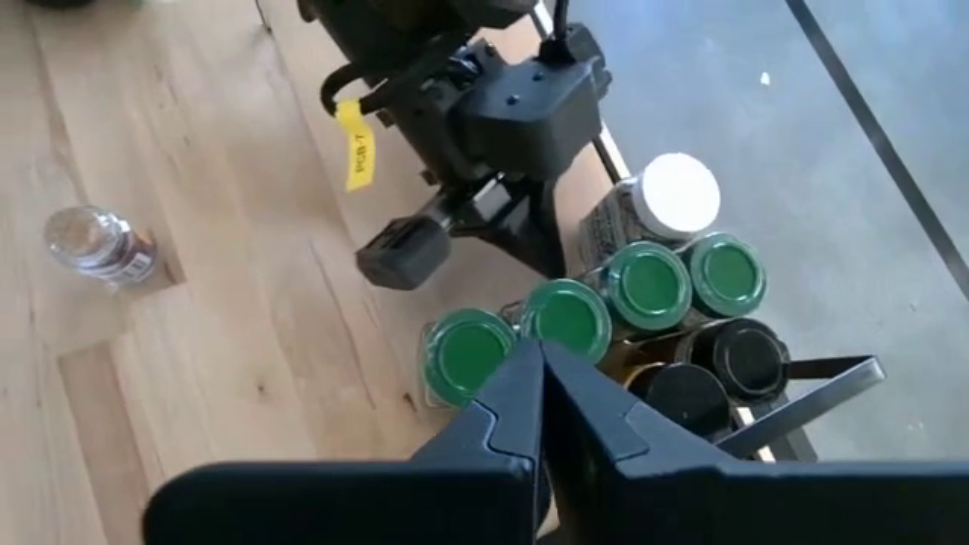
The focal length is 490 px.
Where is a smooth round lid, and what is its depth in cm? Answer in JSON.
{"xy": [647, 280], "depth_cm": 24.0}
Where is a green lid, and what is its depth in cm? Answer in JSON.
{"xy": [567, 312], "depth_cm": 22.9}
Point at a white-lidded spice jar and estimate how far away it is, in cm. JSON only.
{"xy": [660, 205], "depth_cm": 25.2}
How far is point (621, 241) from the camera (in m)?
0.285
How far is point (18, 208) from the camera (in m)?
0.336
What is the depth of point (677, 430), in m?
0.065
